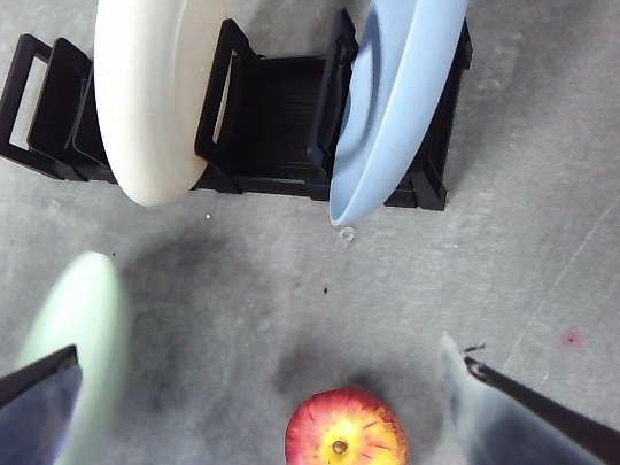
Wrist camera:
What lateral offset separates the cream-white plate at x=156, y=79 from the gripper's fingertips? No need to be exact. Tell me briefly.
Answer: About 0.06 metres to the left.
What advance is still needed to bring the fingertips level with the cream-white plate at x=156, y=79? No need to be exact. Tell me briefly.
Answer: Estimated 0.19 metres.
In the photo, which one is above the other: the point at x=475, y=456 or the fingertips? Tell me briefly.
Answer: In the photo, the fingertips are above the point at x=475, y=456.
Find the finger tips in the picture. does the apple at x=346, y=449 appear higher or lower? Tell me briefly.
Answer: In the picture, the apple at x=346, y=449 appears lower than the finger tips.
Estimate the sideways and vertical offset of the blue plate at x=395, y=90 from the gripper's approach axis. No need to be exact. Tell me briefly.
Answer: Go 0.05 metres to the right and 0.06 metres up.
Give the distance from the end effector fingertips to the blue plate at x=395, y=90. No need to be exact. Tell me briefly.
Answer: My estimate: 0.13 metres.
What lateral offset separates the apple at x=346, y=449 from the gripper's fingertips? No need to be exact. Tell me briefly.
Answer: My estimate is 0.05 metres to the right.
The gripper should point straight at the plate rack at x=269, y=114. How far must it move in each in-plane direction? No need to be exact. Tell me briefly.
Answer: You'd go 0.00 metres to the right and 0.03 metres up.
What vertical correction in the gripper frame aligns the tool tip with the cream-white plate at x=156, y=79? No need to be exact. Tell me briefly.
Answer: Go 0.06 metres up.
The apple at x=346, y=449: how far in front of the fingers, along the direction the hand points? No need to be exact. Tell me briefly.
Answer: The apple at x=346, y=449 is 0.12 metres ahead.
